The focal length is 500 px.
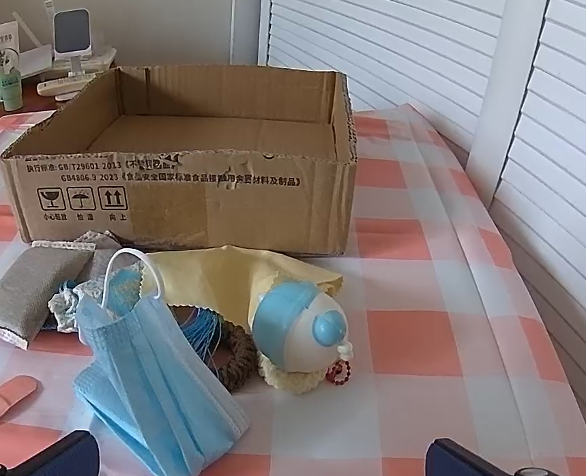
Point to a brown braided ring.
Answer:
(239, 362)

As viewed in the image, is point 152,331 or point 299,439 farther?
point 299,439

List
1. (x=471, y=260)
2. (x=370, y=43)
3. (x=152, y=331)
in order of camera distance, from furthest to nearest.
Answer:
(x=370, y=43) → (x=471, y=260) → (x=152, y=331)

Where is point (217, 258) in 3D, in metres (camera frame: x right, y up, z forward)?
(-0.048, -0.013, 0.329)

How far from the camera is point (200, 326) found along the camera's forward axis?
277 millimetres

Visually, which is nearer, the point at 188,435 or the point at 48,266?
the point at 188,435

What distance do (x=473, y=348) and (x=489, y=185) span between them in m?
0.26

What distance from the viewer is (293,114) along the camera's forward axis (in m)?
0.55

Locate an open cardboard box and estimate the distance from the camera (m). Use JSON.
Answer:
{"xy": [207, 188], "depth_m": 0.329}

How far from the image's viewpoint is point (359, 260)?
367mm

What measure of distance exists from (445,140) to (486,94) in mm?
134

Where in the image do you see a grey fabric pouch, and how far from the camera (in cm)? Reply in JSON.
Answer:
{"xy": [29, 297], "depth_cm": 28.5}

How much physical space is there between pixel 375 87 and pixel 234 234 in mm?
491

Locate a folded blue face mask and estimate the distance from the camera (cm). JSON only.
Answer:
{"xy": [162, 389], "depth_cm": 20.1}

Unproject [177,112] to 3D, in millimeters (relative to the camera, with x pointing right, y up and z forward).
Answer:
(-125, 142, 549)

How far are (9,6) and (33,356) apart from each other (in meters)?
0.95

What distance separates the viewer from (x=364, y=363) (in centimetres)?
28.4

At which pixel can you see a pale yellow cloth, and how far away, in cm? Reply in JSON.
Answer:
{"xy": [241, 277], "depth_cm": 32.7}

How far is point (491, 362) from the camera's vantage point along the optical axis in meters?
0.29

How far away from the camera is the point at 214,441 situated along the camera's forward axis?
0.709ft

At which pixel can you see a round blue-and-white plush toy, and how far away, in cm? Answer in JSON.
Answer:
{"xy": [302, 331], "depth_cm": 24.1}

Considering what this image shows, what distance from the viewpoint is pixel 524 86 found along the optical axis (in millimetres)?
438

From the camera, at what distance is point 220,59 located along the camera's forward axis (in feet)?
3.85
